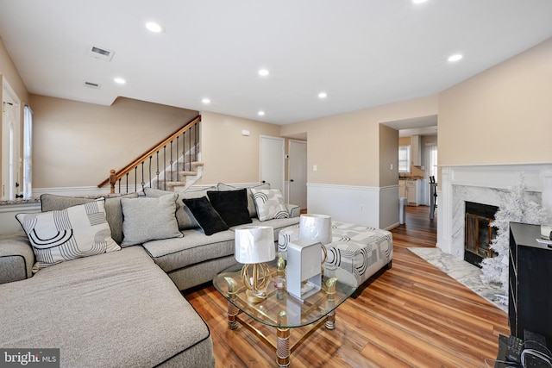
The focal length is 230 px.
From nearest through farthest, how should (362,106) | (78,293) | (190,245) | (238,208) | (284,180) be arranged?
1. (78,293)
2. (190,245)
3. (238,208)
4. (362,106)
5. (284,180)

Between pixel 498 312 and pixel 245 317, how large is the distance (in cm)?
202

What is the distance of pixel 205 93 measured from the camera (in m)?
3.48

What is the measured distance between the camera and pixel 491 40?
2076 mm

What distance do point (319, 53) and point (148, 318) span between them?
2481 mm

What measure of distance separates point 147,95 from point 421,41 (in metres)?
3.63

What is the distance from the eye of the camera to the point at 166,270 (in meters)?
1.95

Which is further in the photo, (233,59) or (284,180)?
(284,180)

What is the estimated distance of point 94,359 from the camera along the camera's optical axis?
0.78m

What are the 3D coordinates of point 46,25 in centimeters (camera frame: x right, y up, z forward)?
(-185, 128, 187)

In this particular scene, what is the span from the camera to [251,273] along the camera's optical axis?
167cm

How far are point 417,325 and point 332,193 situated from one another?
3.24m

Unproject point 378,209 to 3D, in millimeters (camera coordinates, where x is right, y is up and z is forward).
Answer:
(1814, -459, 4117)

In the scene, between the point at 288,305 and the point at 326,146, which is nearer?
the point at 288,305

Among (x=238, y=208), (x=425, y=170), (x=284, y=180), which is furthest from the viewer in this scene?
(x=425, y=170)

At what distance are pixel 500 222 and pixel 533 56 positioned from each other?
1.61 metres

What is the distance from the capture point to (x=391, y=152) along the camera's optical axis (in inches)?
177

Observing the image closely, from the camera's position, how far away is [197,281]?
2.16 metres

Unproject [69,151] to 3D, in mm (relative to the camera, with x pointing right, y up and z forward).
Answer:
(-3573, 567, 4012)

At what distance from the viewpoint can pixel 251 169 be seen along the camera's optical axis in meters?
5.24

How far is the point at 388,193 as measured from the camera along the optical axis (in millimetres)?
4406

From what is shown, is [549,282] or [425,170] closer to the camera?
[549,282]

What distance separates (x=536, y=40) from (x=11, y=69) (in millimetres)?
5188
